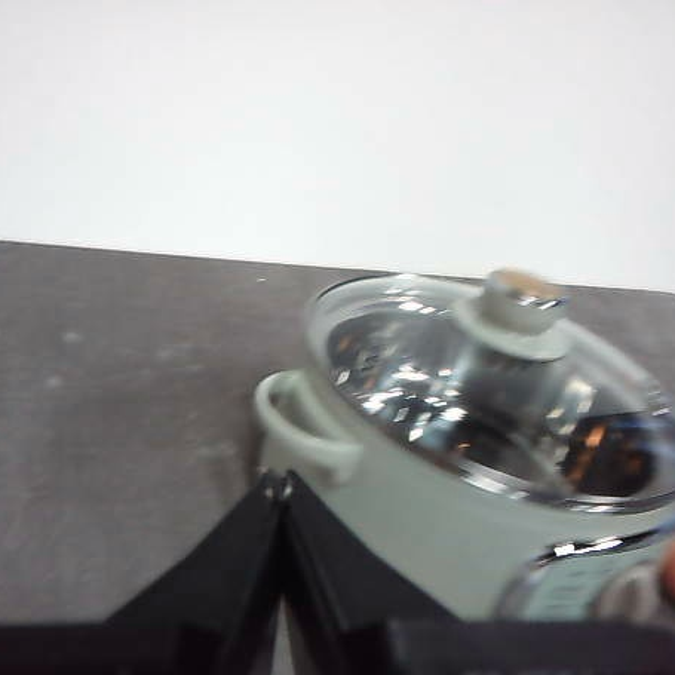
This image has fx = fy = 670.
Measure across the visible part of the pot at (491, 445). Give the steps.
True size ≈ 23.6 cm
Opposite edges: (313, 302), (656, 568)
Apparent size = √((656 − 313)² + (568 − 302)²) = 434 px
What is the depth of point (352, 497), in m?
0.353
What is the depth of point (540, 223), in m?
0.942
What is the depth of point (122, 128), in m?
0.732
